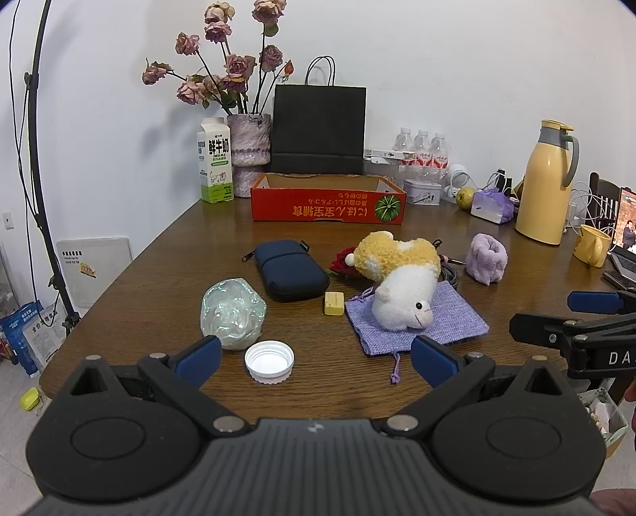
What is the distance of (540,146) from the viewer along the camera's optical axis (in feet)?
1.790

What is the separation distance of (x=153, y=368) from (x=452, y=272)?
15.93 inches

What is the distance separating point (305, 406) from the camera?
0.213 meters

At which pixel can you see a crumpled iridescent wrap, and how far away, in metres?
[232,314], 0.240 metres

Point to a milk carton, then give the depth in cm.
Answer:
[214, 167], 72.6 cm

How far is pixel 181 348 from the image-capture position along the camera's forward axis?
0.860 ft

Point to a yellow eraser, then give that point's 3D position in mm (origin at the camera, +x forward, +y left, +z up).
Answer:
(334, 304), at (323, -20, -43)

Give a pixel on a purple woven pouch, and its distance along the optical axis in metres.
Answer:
[449, 322], 0.291 metres

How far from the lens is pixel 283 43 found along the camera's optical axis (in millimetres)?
722

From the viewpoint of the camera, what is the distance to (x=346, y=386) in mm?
233

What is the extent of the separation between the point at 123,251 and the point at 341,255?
95.2cm

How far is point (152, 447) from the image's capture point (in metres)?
0.045

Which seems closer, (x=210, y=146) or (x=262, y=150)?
(x=210, y=146)

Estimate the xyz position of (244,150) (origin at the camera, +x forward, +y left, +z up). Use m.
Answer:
(0.747, 0.195, 0.310)

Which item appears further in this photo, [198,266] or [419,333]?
[198,266]

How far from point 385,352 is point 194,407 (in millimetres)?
221

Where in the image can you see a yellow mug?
[592,246]

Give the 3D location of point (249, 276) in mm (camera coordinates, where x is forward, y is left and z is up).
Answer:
(399, 92, -16)

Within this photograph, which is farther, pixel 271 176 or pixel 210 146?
pixel 271 176

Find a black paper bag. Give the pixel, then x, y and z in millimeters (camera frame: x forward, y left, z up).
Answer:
[318, 131], at (756, -5, 365)

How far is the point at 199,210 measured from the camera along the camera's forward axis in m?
0.693

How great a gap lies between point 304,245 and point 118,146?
0.861m

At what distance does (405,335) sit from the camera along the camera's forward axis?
280 millimetres
